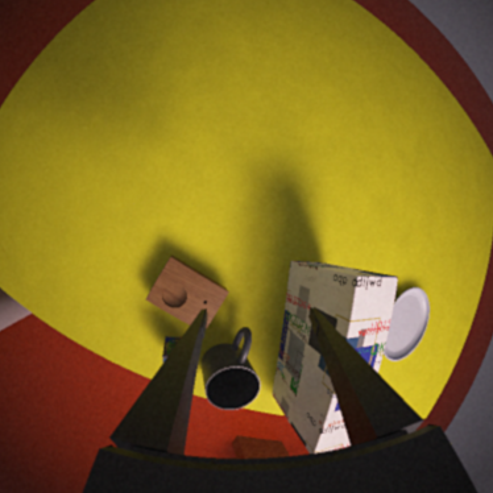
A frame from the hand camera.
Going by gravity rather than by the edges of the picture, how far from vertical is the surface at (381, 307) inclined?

Roughly 90 degrees

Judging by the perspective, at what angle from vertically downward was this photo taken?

Roughly 14 degrees

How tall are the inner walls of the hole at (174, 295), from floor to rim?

Roughly 0.8 cm

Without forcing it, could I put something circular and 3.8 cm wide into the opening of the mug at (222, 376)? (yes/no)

Yes

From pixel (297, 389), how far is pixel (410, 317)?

Roughly 31.8 cm

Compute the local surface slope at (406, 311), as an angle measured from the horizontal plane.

Roughly 0 degrees

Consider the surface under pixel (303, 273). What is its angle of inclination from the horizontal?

Roughly 90 degrees

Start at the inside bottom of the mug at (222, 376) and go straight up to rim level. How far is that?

Roughly 6.8 cm

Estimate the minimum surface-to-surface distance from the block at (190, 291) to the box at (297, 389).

Roughly 9.2 cm

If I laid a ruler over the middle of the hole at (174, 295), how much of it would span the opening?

Roughly 3.2 cm

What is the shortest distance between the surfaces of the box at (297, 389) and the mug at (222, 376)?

Roughly 4.9 cm

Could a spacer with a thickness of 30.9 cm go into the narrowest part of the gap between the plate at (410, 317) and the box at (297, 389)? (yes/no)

No

